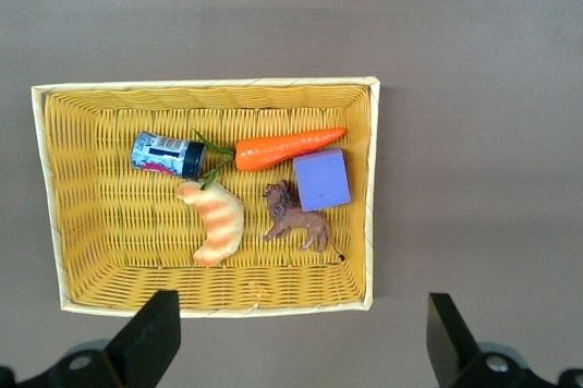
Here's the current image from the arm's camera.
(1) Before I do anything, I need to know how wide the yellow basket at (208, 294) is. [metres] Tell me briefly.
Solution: The real width of the yellow basket at (208, 294) is roughly 0.384 meters.
